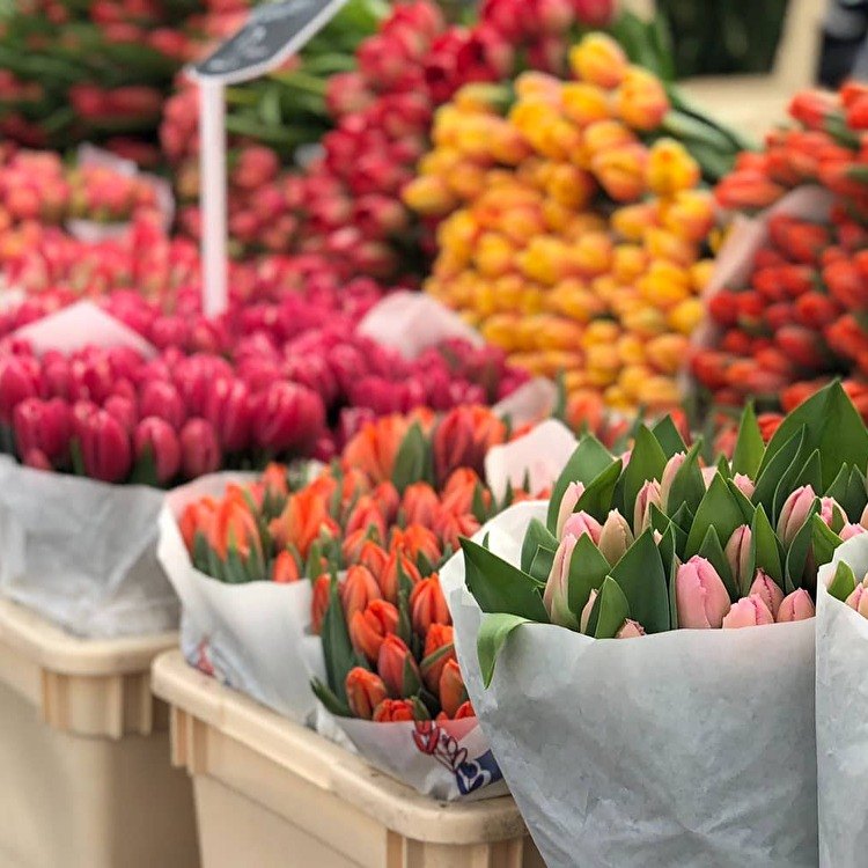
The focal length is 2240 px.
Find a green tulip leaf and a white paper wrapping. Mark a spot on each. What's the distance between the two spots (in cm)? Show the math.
Green tulip leaf: at (645, 583), depth ~ 165.0 cm
White paper wrapping: at (243, 619), depth ~ 209.8 cm
Difference in the image plane ~ 34.0 cm
Depth difference = 209.8 - 165.0 = 44.8 cm
Distance = sqrt(difference in the image plane**2 + depth difference**2) = sqrt(34.0**2 + 44.8**2) = 56.2 cm
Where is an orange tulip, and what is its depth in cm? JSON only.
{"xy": [373, 627], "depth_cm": 197.3}
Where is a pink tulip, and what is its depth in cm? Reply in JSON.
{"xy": [560, 585], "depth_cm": 168.1}
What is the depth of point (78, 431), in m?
2.424
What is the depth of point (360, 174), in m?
3.396
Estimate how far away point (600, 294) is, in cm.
293.0
